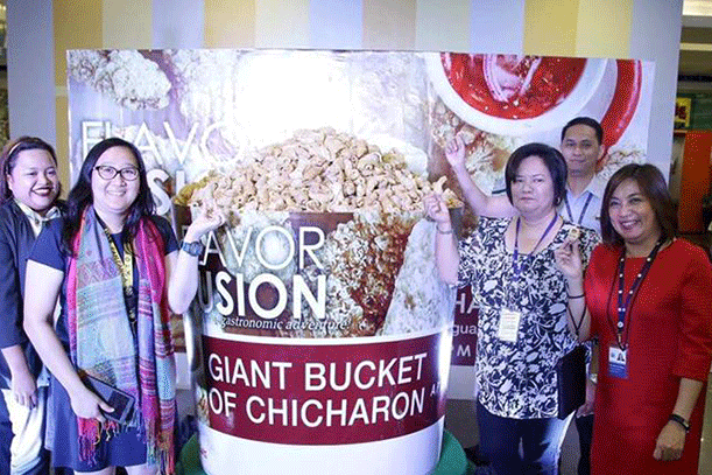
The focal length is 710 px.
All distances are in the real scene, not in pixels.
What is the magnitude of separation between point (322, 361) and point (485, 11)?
3.11 metres

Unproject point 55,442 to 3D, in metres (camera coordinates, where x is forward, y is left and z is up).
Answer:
(2.23, 0.96, -0.66)

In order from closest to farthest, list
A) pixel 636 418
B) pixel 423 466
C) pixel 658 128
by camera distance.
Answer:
pixel 636 418 < pixel 423 466 < pixel 658 128

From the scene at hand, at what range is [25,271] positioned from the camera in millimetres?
2392

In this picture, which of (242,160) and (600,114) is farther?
(600,114)

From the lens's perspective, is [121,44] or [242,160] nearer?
[242,160]

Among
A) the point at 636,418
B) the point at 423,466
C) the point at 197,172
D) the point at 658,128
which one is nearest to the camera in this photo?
the point at 636,418

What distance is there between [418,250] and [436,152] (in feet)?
5.51

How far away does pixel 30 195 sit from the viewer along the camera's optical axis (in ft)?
8.11

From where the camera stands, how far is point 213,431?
2.63 meters

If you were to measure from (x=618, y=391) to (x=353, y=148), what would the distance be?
1.19 meters

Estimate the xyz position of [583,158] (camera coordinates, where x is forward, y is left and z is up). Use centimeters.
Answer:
(385, -120, 42)

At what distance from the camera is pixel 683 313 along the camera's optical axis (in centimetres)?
208

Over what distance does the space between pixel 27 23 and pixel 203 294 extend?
3342mm

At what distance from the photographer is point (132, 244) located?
224 cm

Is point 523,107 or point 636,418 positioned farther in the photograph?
point 523,107

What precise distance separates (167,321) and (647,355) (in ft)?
4.92

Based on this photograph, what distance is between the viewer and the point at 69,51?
355 centimetres

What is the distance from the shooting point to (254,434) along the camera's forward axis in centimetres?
252

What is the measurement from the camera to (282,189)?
2435 mm

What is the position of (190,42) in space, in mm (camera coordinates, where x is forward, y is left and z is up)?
(4785, 1105, 1295)

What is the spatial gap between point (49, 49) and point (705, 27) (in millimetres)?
6019

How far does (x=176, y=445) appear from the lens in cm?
246
